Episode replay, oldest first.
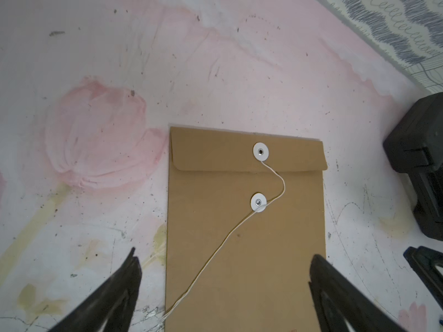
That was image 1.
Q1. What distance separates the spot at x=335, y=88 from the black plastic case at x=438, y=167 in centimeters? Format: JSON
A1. {"answer_cm": 21.9}

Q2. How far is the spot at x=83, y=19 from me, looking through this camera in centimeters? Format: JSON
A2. {"answer_cm": 19.4}

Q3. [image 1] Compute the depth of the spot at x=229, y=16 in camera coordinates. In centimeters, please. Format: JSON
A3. {"answer_cm": 25.5}

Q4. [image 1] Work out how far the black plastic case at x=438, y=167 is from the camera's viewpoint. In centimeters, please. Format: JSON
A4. {"answer_cm": 31.3}

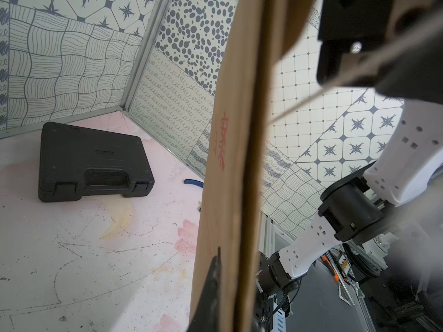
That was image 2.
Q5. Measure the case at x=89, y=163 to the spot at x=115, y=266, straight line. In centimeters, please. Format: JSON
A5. {"answer_cm": 22.5}

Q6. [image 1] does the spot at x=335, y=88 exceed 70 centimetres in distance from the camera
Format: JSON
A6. {"answer": false}

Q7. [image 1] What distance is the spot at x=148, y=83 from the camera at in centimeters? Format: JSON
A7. {"answer_cm": 21.4}

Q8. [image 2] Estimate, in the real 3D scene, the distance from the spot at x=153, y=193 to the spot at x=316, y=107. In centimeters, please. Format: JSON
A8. {"answer_cm": 59.3}

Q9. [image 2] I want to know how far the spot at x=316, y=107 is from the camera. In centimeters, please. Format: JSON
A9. {"answer_cm": 62.3}

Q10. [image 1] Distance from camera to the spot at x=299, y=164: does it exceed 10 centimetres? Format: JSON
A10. {"answer": true}

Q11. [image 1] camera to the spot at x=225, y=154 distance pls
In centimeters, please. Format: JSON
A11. {"answer_cm": 23.5}

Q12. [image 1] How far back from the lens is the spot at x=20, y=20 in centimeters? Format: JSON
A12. {"answer_cm": 17.6}

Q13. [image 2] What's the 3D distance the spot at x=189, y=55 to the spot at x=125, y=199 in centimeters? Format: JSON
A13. {"answer_cm": 51.5}

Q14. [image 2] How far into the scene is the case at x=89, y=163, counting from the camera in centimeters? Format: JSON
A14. {"answer_cm": 43.8}

